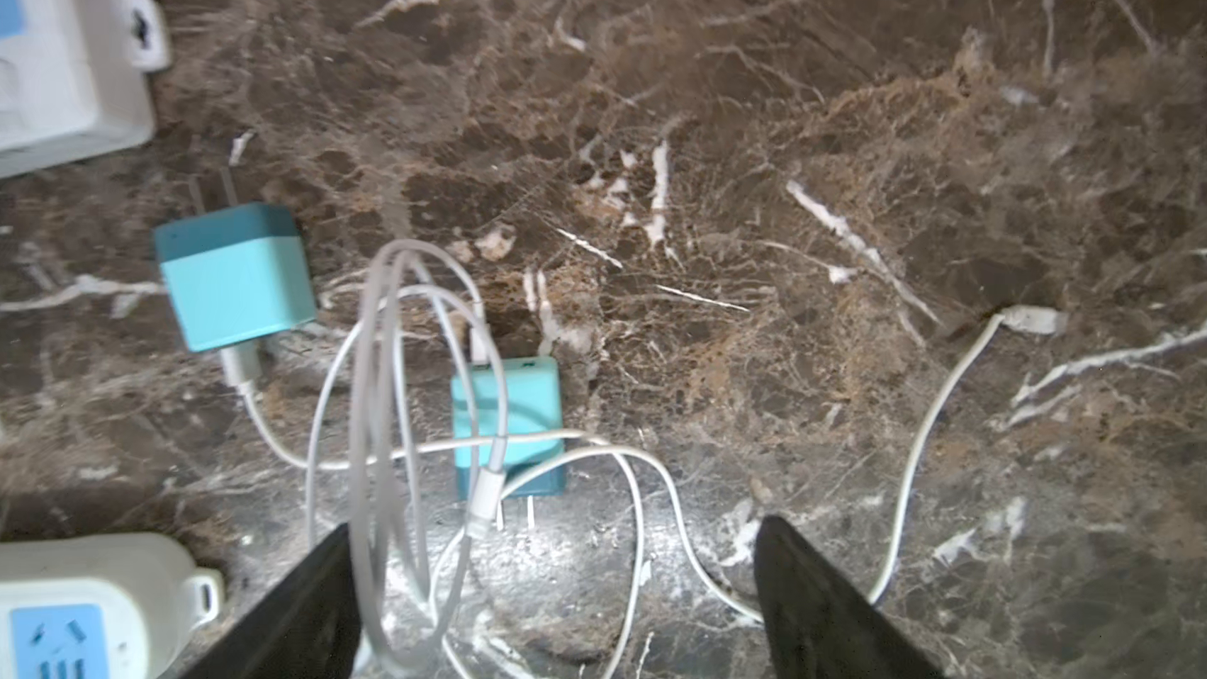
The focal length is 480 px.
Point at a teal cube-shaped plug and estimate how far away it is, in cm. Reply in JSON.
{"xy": [234, 265], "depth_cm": 17.3}
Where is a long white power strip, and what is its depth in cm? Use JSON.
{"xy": [64, 619], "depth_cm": 17.3}
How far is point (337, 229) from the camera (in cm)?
19.7
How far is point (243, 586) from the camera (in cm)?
20.3
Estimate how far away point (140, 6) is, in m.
0.184
